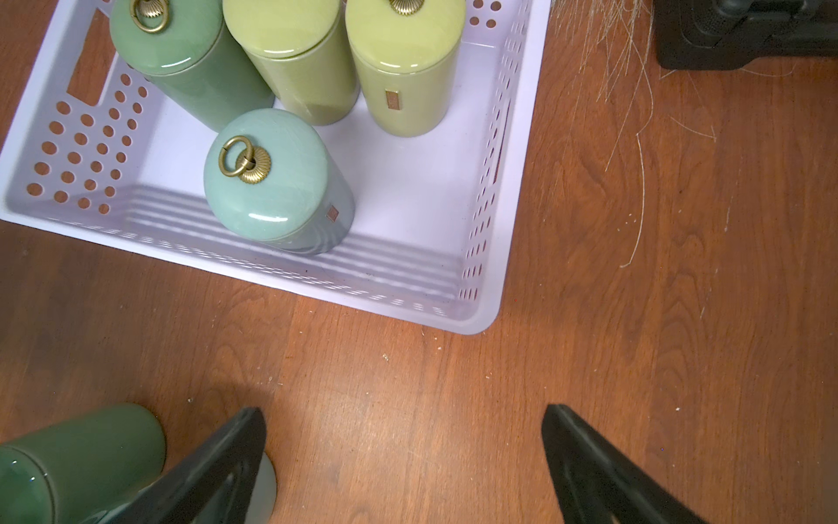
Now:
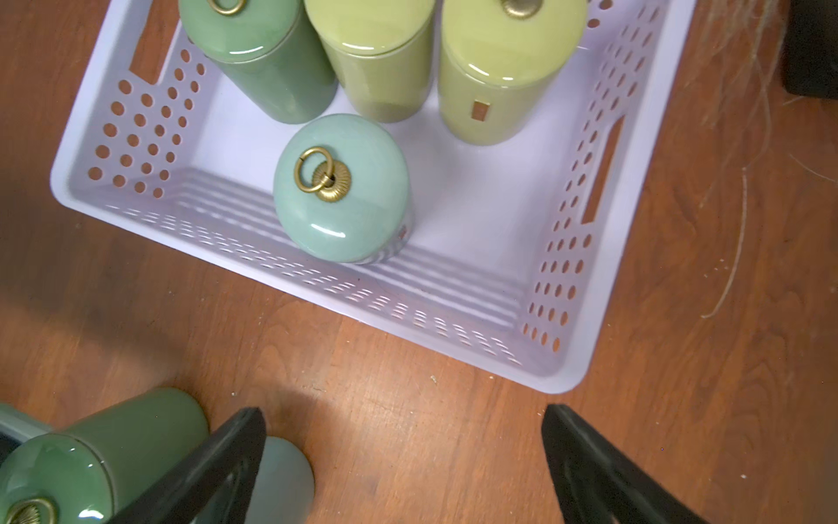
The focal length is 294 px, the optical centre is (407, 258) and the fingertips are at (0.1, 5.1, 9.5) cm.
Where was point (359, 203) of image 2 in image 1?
[280, 182]
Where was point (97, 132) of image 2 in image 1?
[35, 150]
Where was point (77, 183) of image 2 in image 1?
[15, 198]
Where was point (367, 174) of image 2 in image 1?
[286, 156]
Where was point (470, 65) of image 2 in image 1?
[379, 62]
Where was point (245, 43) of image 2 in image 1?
[173, 56]
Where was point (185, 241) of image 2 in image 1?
[134, 242]
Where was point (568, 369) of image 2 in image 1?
[482, 308]
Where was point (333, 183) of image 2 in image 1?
[254, 166]
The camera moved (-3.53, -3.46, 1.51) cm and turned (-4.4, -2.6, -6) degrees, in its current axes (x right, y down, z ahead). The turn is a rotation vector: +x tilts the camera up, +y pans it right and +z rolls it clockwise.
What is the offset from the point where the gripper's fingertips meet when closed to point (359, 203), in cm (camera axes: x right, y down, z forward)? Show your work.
Match in image 1: (280, 182)
Lens distortion: small
With the camera's turn undone = (280, 182) rotated by (4.4, 2.6, 6) degrees = (302, 147)
Shift in x = 302 - 359 = -57 px
Pixels from centre = 302 - 407 = -105 px
Depth = (focal length * move right - pixels from centre * move ahead) / shift = (294 * (-3.53) - (-105) * 1.51) / (-57) = (-1037.82 - (-158.55)) / (-57) = -879.27 / (-57) = 15.4 cm
Right of the camera ≈ -2.5 cm
Down from the camera ≈ -2.7 cm
From the fingertips = (right, down, depth) - fingertips = (-2.5, -2.7, 15.4) - (0.1, 5.1, 9.5) = (-2.6, -7.8, 5.9) cm
Between the fingers? no
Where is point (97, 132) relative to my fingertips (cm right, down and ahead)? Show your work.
Match in image 1: (35, 150)
Lens distortion: small
With the camera's turn undone = (35, 150) rotated by (4.4, 2.6, 6) degrees = (69, 93)
Shift in y = 93 - 132 = -39 px
Pixels from centre = 93 - 258 = -165 px
Depth = (focal length * move down - pixels from centre * move ahead) / shift = (294 * (-3.46) - (-165) * 1.51) / (-39) = (-1017.24 - (-249.15)) / (-39) = -768.09 / (-39) = 19.7 cm
Right of the camera ≈ -20.8 cm
Down from the camera ≈ -7.9 cm
From the fingertips = (right, down, depth) - fingertips = (-20.8, -7.9, 19.7) - (0.1, 5.1, 9.5) = (-20.9, -13.0, 10.2) cm
Between the fingers? no
